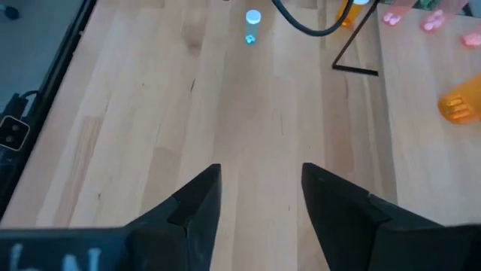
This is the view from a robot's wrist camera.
**In a Cartesian frame with y pointing up over the image, would subtracting the y of the small orange bottle at (460,104) from the y of the pink-capped bottle at (430,27) give a negative or positive number?**
positive

**If y increases upward from the bottom of the image, is the y of the small orange bottle at (460,104) minus the y of the pink-capped bottle at (430,27) negative or positive?**
negative

**Seen from the wrist camera, if the arm fetches the pink-capped bottle at (430,27) and brings it back to the gripper's starting point, is the trip back a move to the left?**
yes

**To back off from the pink-capped bottle at (430,27), should the gripper head right or left in the camera's view?**
left

